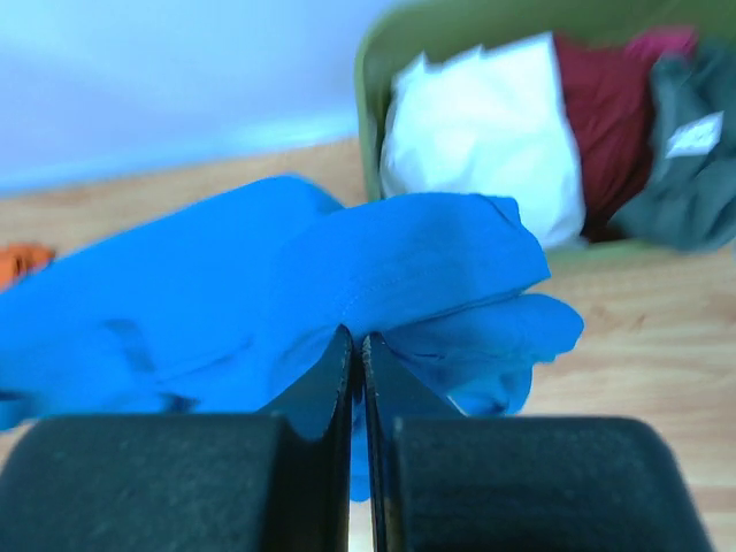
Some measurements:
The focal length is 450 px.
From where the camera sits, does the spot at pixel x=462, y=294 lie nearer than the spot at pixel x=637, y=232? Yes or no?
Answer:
yes
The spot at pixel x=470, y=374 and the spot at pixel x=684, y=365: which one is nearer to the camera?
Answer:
the spot at pixel x=470, y=374
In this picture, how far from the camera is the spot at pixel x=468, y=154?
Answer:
0.414 m
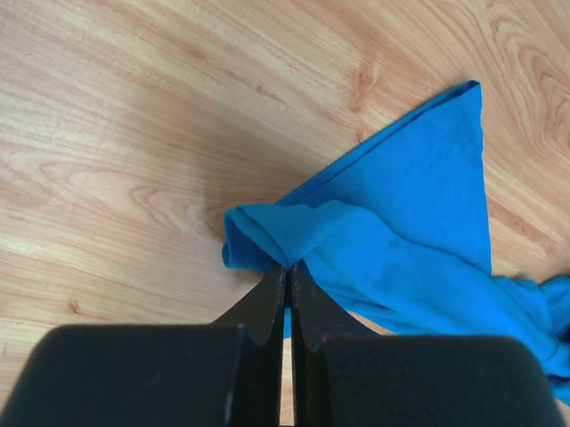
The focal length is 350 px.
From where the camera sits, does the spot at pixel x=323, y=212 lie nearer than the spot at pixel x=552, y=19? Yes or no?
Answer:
yes
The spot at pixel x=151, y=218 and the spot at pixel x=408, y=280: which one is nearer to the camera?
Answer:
the spot at pixel x=151, y=218
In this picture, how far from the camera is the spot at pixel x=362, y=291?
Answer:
0.256 m
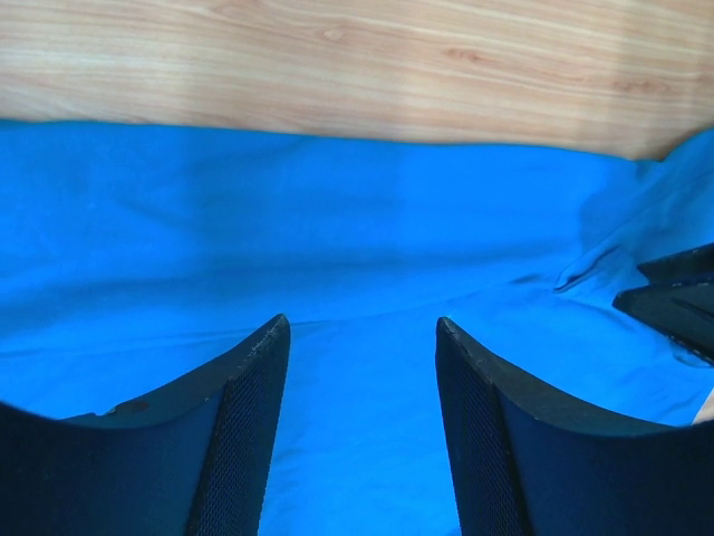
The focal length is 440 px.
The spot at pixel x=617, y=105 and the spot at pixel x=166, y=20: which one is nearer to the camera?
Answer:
the spot at pixel x=166, y=20
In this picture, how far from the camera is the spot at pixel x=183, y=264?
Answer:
0.229 m
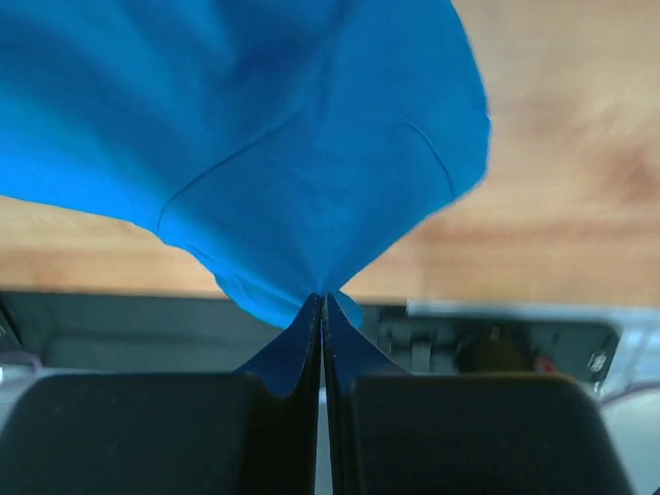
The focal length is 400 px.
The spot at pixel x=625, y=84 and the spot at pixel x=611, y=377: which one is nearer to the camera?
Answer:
the spot at pixel x=625, y=84
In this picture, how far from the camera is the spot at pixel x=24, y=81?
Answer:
0.265 m
